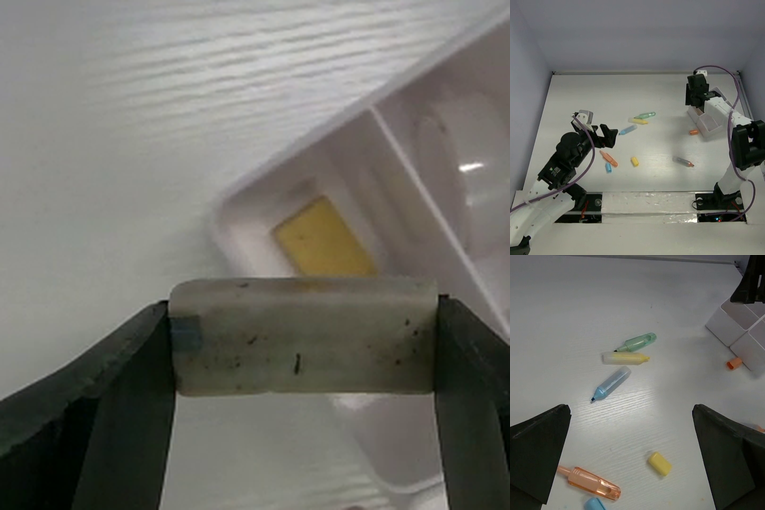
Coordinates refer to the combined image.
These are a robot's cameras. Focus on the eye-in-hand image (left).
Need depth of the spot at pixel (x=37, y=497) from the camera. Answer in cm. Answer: 8.1 centimeters
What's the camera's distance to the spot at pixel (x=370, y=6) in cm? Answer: 25.9 centimeters
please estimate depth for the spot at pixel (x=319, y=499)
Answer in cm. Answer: 27.3 centimeters
